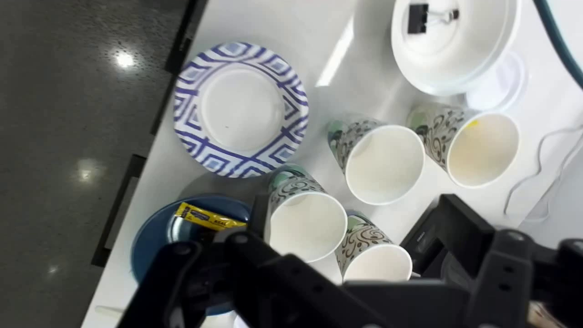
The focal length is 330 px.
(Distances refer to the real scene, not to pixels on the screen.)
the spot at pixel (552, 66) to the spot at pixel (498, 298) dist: 522 millimeters
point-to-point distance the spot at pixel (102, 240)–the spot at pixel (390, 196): 1421 millimeters
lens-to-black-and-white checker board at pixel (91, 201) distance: No black-and-white checker board visible
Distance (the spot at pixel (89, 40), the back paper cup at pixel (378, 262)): 1179 millimeters
